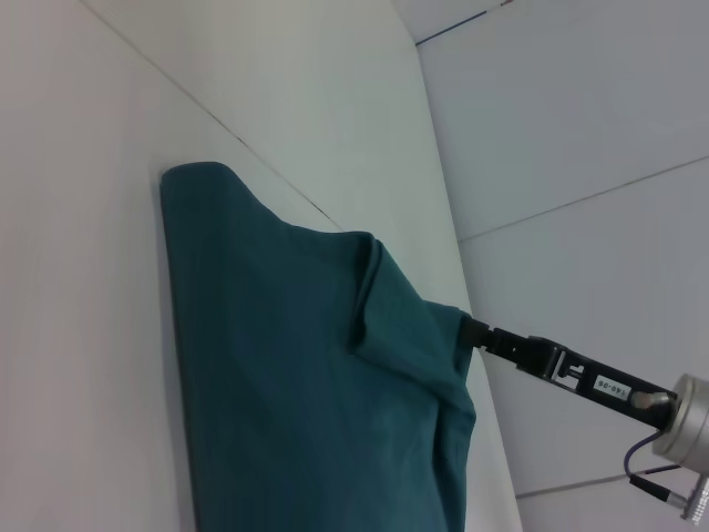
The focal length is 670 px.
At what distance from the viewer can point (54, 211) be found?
296mm

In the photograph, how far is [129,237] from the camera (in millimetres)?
335

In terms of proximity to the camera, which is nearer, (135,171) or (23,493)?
(23,493)

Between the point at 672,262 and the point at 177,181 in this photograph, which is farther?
the point at 672,262

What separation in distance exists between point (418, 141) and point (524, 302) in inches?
11.12

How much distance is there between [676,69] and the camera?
98.1cm

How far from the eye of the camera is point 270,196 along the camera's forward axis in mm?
495

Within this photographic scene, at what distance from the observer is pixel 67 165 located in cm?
31.2

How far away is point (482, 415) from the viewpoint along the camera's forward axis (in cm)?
85.1

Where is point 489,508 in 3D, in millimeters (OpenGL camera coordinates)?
(157, -263, -753)

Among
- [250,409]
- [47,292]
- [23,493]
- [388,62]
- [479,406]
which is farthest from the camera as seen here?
[388,62]

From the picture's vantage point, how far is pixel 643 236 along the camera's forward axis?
3.052 feet

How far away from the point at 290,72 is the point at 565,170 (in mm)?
553

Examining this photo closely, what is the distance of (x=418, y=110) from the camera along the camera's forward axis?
3.509ft

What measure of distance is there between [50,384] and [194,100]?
0.758ft

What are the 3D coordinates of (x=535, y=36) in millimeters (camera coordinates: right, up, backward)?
(305, 381, -1102)

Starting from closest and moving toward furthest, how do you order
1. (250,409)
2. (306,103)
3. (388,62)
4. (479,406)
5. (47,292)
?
(47,292) → (250,409) → (306,103) → (479,406) → (388,62)

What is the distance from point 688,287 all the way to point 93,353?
0.809 m

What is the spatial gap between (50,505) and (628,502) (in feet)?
2.542

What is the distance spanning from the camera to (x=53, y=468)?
0.837 feet

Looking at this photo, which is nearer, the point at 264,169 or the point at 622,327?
the point at 264,169

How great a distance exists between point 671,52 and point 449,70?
343 mm

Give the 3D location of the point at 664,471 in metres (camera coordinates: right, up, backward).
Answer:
(0.388, -0.246, -0.835)
